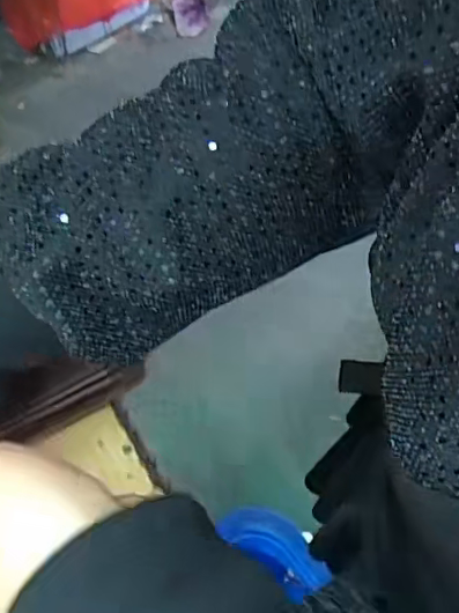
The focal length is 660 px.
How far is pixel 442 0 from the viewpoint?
21.2 cm

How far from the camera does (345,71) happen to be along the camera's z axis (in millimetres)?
242

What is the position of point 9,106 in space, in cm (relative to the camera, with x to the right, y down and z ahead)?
(-54.4, -49.7, 171.2)

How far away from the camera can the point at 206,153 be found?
271 millimetres

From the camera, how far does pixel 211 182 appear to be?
0.898 ft

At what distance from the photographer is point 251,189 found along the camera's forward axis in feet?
0.92

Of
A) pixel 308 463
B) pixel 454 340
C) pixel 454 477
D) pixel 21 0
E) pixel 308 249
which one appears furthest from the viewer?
pixel 21 0

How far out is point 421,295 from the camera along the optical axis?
0.21 metres

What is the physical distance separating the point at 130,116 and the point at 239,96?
5.1 centimetres

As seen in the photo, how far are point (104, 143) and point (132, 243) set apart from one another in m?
0.04

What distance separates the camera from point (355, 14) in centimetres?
24.2

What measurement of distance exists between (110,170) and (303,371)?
102.9 centimetres

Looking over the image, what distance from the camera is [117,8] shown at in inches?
67.11

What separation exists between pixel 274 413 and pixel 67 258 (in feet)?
3.49

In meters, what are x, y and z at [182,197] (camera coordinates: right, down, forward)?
(-0.019, -0.044, 0.272)

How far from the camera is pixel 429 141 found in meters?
0.23

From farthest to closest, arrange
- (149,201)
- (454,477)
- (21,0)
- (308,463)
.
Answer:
(21,0) > (308,463) > (149,201) > (454,477)

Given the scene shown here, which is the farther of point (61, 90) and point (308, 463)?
point (61, 90)

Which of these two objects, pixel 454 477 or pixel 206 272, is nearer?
pixel 454 477

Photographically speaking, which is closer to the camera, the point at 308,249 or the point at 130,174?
the point at 130,174

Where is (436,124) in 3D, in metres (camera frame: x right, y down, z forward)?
(0.073, -0.064, 0.228)

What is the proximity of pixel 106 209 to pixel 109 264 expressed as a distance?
24mm

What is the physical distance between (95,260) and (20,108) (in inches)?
62.98
